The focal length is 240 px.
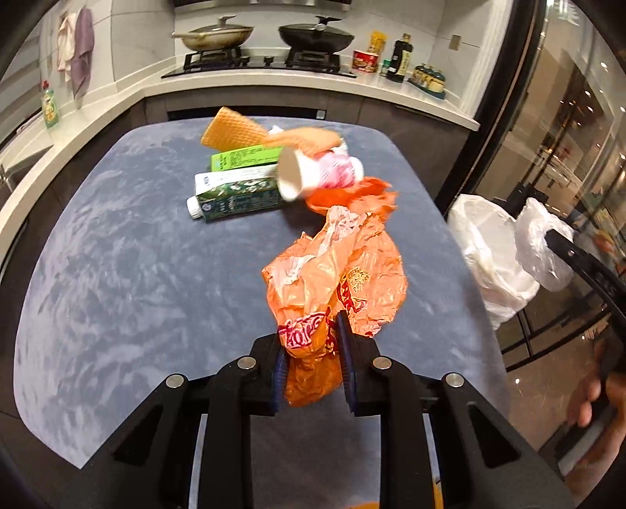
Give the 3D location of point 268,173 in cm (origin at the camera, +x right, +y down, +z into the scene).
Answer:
(-5.5, -9.8, 27.9)

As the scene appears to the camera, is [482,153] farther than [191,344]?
Yes

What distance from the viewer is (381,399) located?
0.204ft

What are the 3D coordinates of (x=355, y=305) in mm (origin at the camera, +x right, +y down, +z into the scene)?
(24, 30, 135)

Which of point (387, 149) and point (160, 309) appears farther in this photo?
point (387, 149)

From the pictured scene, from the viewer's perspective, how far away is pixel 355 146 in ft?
1.530

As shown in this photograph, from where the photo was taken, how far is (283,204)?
32.0cm

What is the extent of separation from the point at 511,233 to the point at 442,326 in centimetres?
39.1

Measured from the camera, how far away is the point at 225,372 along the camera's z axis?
70 millimetres

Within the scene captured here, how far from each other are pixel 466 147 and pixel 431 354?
1014 mm

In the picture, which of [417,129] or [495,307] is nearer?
[495,307]

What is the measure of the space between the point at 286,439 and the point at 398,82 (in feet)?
4.143

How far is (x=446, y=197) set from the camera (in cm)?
103.4

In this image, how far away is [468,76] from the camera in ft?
2.212

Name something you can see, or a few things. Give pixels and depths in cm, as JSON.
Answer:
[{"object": "grey-blue table", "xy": [117, 255], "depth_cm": 22.8}, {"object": "waffle cloth", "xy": [241, 130], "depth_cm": 29.2}, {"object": "cup", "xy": [313, 174], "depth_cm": 22.8}]

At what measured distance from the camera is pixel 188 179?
327 mm

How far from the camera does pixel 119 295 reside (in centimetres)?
20.0

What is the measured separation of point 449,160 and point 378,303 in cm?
105.6
